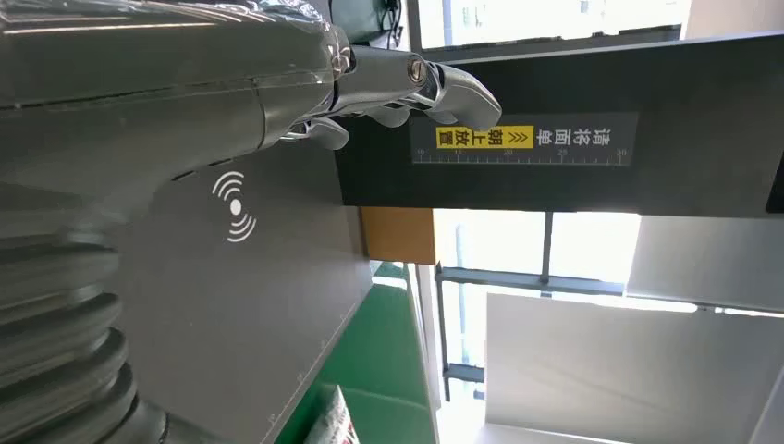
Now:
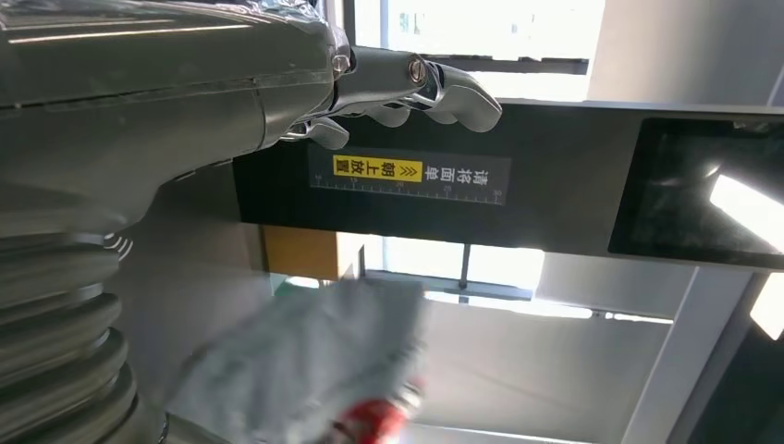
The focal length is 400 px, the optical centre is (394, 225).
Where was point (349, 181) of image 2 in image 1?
[454, 154]
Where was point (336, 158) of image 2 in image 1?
[439, 131]
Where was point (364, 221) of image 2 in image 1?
[469, 195]
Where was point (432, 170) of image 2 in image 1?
[544, 134]
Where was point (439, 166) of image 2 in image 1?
[553, 128]
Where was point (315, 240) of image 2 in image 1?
[413, 221]
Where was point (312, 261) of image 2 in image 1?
[408, 243]
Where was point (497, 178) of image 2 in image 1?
[621, 136]
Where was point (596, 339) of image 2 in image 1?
[706, 336]
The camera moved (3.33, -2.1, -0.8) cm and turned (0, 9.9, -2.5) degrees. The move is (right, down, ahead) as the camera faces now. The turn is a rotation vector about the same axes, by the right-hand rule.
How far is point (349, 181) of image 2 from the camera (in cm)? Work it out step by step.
Same point in image 1: (454, 154)
Lens distortion: small
Corrected for the turn = (454, 154) rotated by (0, -9.9, 2.5) degrees = (387, 156)
Shift in x = 387 - 349 = 38 px
Pixels from centre = 387 - 394 = -7 px
Depth = (focal length * move right - pixels from centre * move ahead) / shift = (400 * 3.33 - (-7) * (-0.8)) / 38 = (1332 - 5.6) / 38 = 1326.4 / 38 = 34.9 cm
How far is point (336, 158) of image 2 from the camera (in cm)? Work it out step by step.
Same point in image 1: (439, 131)
Lens distortion: small
Corrected for the turn = (439, 131) rotated by (0, -9.9, 2.5) degrees = (374, 132)
Shift in x = 374 - 336 = 38 px
Pixels from centre = 374 - 394 = -20 px
Depth = (focal length * move right - pixels from centre * move ahead) / shift = (400 * 3.33 - (-20) * (-0.8)) / 38 = (1332 - 16) / 38 = 1316 / 38 = 34.6 cm
